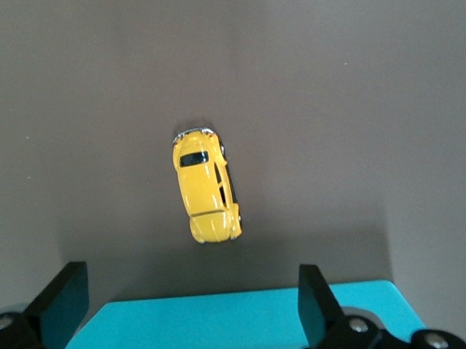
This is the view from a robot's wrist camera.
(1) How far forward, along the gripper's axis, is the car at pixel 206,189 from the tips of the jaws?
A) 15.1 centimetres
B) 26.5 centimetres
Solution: A
